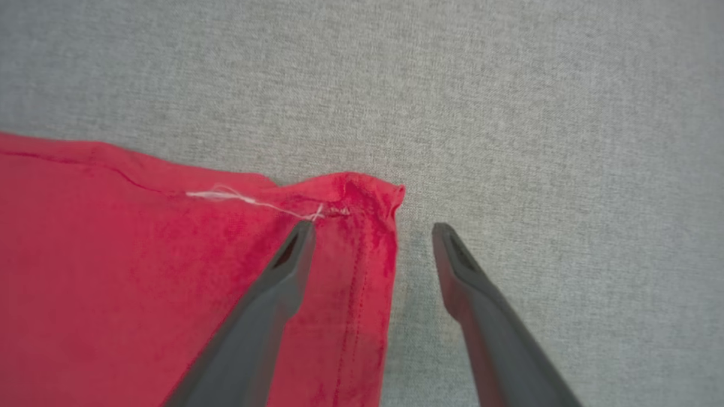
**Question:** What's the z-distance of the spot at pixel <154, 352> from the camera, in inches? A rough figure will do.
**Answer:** 5 in

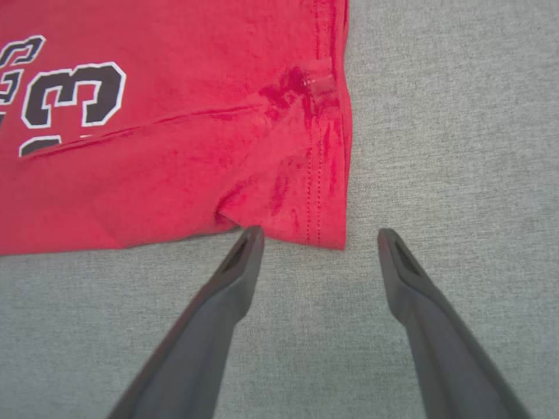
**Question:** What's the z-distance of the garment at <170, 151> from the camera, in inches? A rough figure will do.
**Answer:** 7 in

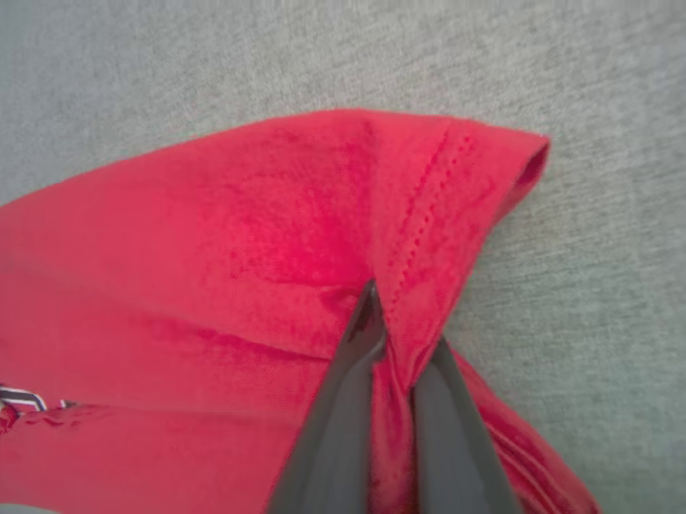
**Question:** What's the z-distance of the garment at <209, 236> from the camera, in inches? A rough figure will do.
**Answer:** 5 in

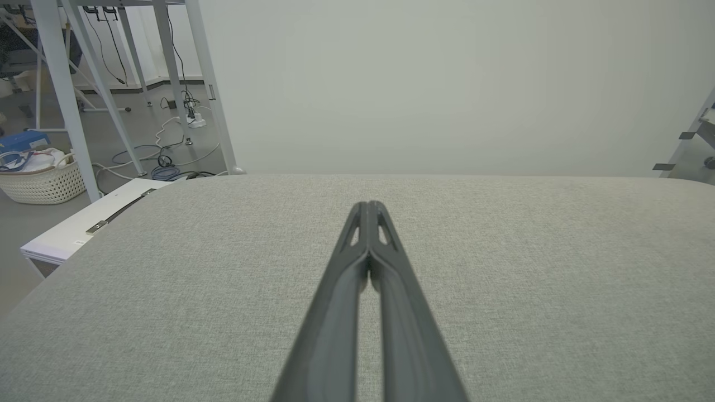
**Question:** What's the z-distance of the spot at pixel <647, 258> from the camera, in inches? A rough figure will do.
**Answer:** 11 in

